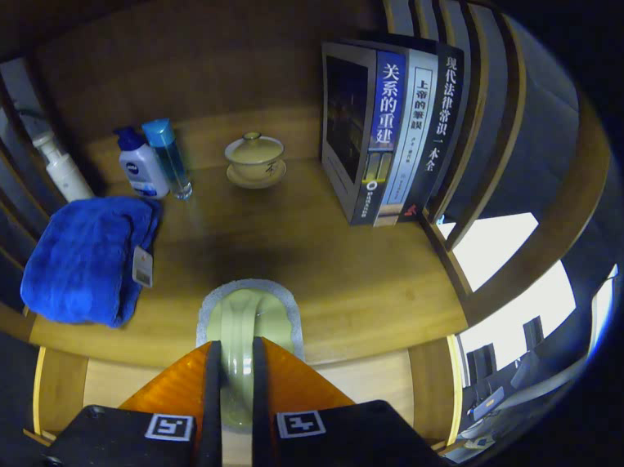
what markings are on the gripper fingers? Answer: Each finger has a square black-and-white fiducial-style tag on it.
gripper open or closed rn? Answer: Mostly closed, fingers close together
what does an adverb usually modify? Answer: An adverb usually modifies a verb, an adjective or another adverb.
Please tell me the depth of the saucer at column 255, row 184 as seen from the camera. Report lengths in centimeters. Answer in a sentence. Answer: From the look of it, the saucer at column 255, row 184 is 38.7 centimeters from the camera.
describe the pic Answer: A gripper with orange and black fingers is at a pale green object with a fuzzy grey edge, in front of a wooden shelf with books, a lidded cup, bottles and a folded blue towel.
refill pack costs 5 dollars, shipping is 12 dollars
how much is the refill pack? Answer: 5 dollars
